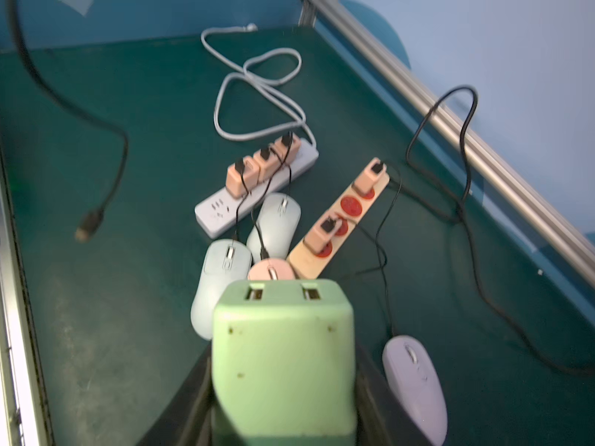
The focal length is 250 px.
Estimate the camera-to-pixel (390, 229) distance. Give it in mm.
477

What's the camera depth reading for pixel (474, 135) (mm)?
536

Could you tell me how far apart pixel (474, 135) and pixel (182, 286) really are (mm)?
605

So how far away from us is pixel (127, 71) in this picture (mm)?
463

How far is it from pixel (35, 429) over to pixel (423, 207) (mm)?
627

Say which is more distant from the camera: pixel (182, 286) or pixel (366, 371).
pixel (182, 286)

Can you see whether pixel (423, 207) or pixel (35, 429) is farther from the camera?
pixel (423, 207)

